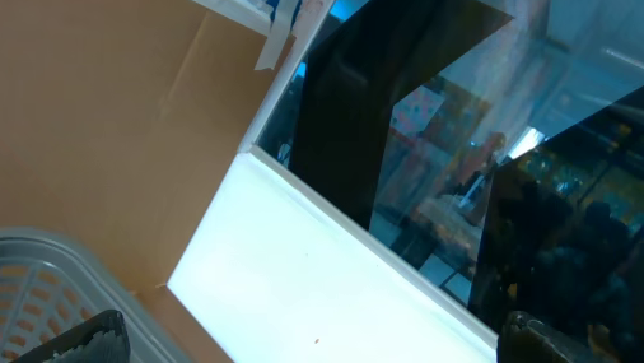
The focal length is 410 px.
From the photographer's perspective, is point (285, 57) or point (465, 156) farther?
point (285, 57)

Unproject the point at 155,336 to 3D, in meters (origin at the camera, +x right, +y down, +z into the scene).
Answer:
(-0.171, 0.159, 0.415)

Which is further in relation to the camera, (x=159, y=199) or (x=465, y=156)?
(x=159, y=199)

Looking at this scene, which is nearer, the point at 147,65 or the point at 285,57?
the point at 147,65

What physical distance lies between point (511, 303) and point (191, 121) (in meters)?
0.591

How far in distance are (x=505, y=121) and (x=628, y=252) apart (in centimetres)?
24.9

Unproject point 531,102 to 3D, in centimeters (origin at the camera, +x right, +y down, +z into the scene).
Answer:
(31.5, -11.9, 63.1)

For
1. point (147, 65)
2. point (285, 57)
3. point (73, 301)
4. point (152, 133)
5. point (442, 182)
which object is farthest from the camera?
point (285, 57)

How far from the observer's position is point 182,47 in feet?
1.919

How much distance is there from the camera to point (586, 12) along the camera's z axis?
597 mm

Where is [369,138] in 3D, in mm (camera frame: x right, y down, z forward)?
(85, -77, 745)

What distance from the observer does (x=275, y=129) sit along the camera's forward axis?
832 mm

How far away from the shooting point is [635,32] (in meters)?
0.573

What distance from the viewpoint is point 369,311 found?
0.723 meters

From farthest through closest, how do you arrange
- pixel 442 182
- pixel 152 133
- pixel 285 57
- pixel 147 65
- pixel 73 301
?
pixel 285 57
pixel 442 182
pixel 152 133
pixel 147 65
pixel 73 301

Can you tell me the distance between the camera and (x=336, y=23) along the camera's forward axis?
2.523ft

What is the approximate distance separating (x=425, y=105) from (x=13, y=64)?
57.1 cm

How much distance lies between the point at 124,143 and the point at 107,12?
194 mm

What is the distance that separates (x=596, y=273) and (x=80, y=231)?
77.6 centimetres

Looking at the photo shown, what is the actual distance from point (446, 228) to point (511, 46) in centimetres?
30.1

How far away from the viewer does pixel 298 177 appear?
81.1 cm

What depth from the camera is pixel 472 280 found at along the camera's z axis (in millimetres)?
674

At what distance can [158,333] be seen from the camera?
1.380ft
